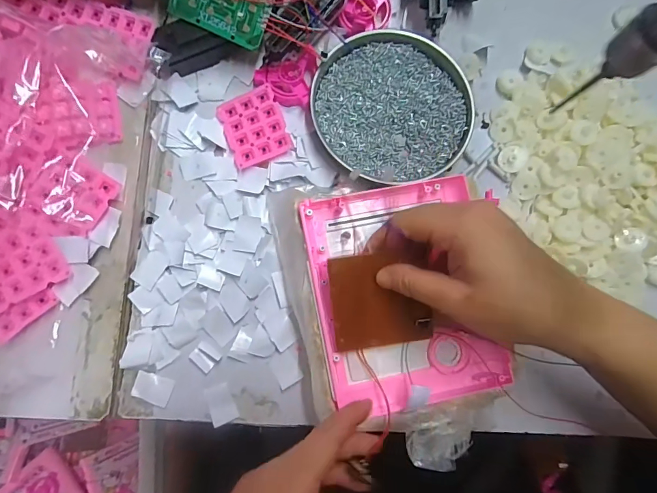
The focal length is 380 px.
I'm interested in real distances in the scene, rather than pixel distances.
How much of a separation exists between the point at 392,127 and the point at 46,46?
275mm

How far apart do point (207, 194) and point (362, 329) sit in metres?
0.169

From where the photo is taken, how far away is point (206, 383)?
0.306 metres

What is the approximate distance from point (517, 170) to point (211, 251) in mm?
276

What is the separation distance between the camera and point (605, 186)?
1.096 ft

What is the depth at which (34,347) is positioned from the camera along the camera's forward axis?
28.7 cm

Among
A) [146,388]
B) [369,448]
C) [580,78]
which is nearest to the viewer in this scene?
[369,448]

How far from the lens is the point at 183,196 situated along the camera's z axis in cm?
32.3

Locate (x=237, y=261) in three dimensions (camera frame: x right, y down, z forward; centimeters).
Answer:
(-7.5, 1.2, 31.4)

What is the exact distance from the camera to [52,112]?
0.294 meters

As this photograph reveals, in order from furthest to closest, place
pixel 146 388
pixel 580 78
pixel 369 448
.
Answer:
pixel 580 78
pixel 146 388
pixel 369 448

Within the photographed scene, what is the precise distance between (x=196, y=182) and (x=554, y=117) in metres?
0.318

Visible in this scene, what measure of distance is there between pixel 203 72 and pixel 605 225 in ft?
1.220

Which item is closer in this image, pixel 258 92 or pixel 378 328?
pixel 378 328

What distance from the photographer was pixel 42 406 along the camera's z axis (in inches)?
11.14

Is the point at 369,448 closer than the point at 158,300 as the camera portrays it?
Yes

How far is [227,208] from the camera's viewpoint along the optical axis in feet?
1.033

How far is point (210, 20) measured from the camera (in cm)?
29.8

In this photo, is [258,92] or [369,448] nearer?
[369,448]

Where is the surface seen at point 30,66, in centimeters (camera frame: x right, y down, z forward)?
(-22.4, -13.5, 28.5)

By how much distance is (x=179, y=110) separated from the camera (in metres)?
0.323

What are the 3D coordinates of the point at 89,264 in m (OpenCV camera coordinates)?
(-0.182, 0.014, 0.290)

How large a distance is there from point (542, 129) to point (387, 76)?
0.485 ft
